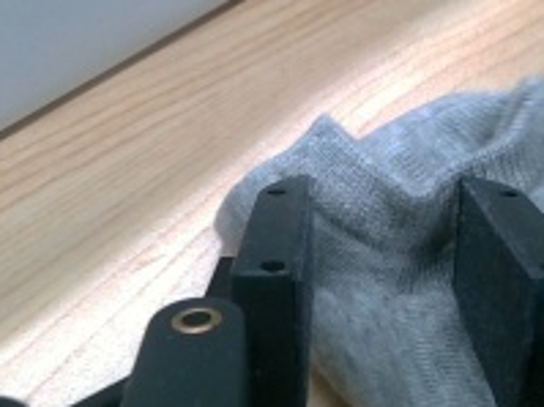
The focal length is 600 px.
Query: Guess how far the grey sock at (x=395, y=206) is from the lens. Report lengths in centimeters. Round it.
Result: 10
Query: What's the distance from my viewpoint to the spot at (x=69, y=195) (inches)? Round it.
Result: 5
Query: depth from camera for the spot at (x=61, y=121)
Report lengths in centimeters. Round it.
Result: 15
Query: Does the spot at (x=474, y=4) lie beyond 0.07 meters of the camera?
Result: yes
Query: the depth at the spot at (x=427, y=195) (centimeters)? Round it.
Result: 10
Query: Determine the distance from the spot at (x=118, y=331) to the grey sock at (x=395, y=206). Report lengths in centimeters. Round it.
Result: 6
